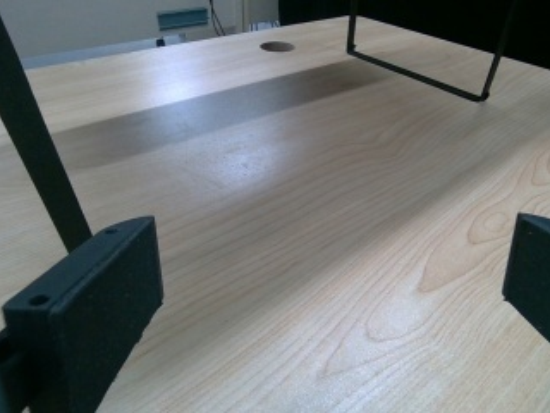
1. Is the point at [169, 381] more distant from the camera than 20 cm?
No
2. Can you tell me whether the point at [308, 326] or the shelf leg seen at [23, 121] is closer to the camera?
shelf leg seen at [23, 121]
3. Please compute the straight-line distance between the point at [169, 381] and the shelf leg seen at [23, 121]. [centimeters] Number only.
8.9
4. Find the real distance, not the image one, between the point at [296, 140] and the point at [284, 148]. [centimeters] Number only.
1.3
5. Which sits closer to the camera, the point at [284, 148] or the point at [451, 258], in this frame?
point at [451, 258]
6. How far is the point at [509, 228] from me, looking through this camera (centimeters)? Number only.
17.6
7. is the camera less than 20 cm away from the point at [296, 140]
No
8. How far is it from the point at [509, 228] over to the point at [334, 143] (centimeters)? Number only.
11.2
